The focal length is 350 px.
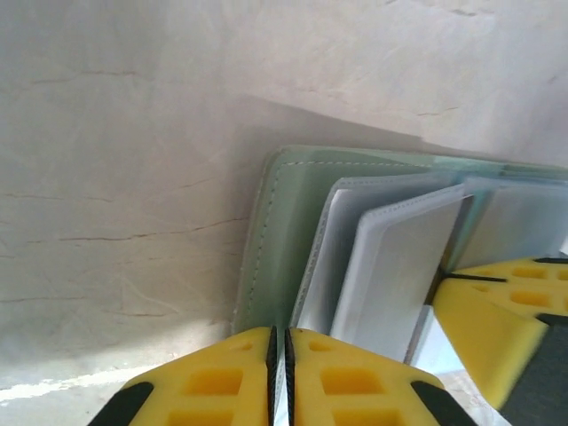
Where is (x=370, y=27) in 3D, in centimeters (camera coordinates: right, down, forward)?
(2.2, -4.5, 8.3)

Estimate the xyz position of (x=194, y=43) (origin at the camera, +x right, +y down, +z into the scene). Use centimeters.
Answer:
(-1.6, -3.3, 6.8)

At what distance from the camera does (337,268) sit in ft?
0.34

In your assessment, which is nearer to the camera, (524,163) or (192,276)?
(192,276)

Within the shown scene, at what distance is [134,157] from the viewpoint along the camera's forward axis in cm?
7.2

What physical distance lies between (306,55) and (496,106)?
0.250ft

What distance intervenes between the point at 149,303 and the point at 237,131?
0.158ft

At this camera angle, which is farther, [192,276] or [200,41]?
[192,276]

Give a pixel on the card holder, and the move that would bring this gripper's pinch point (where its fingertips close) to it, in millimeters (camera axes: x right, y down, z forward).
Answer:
[266,232], offset (-4, -30, 0)

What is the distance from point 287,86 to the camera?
0.262 feet

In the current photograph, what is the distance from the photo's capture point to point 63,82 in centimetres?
6.1

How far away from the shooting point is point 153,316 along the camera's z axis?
9.0cm

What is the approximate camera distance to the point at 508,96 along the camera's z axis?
0.12 meters

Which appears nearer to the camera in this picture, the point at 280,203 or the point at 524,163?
the point at 280,203

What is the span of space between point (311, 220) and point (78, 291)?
6.0 cm

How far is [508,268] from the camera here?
130 mm

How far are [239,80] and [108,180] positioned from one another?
3.4 centimetres

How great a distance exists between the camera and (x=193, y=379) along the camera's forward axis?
0.07 metres
